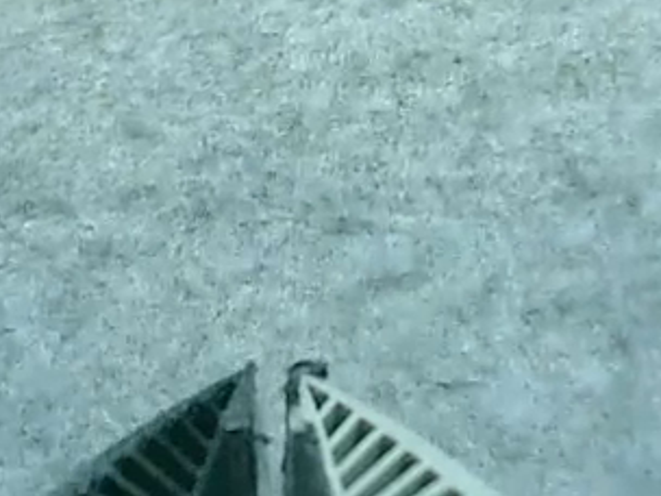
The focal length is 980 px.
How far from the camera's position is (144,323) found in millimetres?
200

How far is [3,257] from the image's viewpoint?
0.21m

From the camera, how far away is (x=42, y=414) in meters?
0.19

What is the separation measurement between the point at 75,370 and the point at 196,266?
0.03 m

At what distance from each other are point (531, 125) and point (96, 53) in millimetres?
108

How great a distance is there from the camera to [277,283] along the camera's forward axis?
0.20 metres

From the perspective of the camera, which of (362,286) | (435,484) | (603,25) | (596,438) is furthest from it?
(603,25)

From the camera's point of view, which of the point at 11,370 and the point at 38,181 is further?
the point at 38,181

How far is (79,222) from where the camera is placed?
0.709ft

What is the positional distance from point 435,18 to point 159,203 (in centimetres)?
7.6

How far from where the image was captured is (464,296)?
7.48 inches

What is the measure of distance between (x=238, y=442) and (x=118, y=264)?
9.4 centimetres

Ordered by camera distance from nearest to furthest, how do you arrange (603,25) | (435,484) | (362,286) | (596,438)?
(435,484), (596,438), (362,286), (603,25)

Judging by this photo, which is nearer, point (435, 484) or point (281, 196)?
point (435, 484)

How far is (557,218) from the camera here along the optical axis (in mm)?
195

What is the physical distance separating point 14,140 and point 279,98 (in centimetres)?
6.5

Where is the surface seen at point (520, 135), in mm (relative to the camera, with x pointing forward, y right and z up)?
(206, 40, 23)

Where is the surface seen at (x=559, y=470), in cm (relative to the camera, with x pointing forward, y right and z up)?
(17.1, 4.0, -3.8)

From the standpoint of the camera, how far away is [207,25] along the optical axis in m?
0.24

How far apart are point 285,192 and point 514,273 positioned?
52mm

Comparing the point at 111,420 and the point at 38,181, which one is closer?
the point at 111,420

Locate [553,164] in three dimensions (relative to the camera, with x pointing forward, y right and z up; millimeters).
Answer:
(201, 46, 17)

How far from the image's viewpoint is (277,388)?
188 mm
